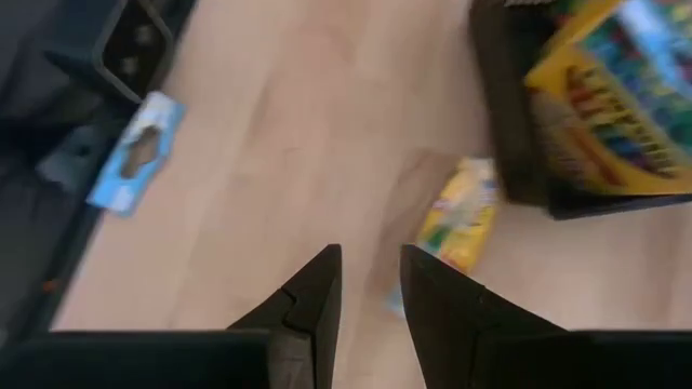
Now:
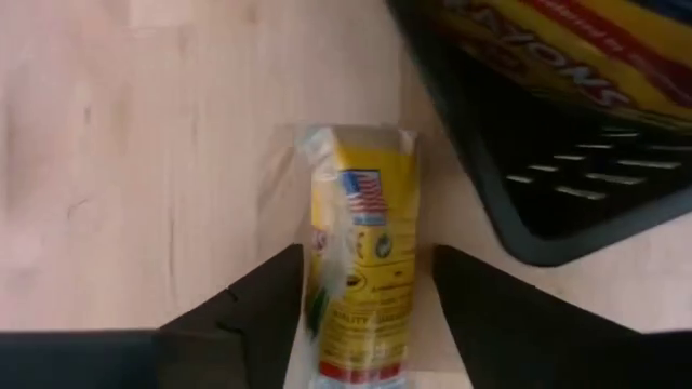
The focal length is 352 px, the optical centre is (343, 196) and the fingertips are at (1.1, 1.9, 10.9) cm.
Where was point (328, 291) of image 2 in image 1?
[449, 227]
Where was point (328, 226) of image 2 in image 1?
[456, 198]
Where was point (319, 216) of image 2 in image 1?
[450, 193]
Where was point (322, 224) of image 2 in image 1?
[452, 196]
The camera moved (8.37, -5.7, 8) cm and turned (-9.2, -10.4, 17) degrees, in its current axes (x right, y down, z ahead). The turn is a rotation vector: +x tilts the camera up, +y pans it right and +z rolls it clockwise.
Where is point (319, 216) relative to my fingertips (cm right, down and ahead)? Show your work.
Match in image 1: (450, 193)
Lens distortion: small
Without the rotation = (450, 193) rotated by (9.2, 10.4, -17) degrees = (512, 90)
Disparity in x = 512 - 319 = 193 px
Pixels from centre = 512 - 343 = 169 px
Depth = (focal length * move right - pixels from centre * move ahead) / disparity = (352 * 8.37 - 169 * 8) / 193 = (2946.24 - 1352) / 193 = 1594.24 / 193 = 8.3 cm
Right of the camera = (x - centre x) * depth / focal length = (319 - 343) * 8.3 / 352 = -0.6 cm
Down from the camera = (y - centre y) * depth / focal length = (216 - 196) * 8.3 / 352 = 0.5 cm
From the fingertips = (right, down, depth) - fingertips = (-0.6, 0.5, 8.3) - (1.1, 1.9, 10.9) = (-1.7, -1.4, -2.6) cm
Between the fingers? no
